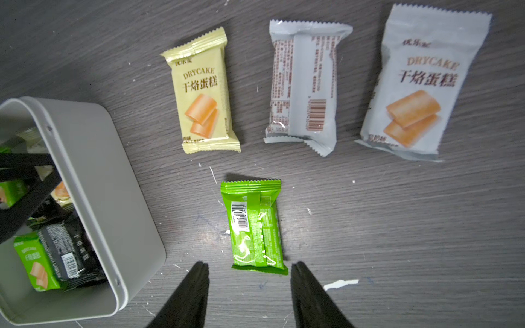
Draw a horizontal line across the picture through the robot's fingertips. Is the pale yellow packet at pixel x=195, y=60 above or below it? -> The pale yellow packet at pixel x=195, y=60 appears above the robot's fingertips in the picture.
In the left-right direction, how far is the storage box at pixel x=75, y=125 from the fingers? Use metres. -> Roughly 0.155 metres left.
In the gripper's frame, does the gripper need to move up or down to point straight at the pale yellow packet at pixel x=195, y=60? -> Go up.
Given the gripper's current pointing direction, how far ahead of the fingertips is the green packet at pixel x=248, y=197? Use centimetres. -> Something like 7.2 centimetres.
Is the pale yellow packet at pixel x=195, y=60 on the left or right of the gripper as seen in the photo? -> Left.
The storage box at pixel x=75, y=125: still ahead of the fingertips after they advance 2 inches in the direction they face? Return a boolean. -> true
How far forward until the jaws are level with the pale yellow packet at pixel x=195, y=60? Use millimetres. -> 102 millimetres.
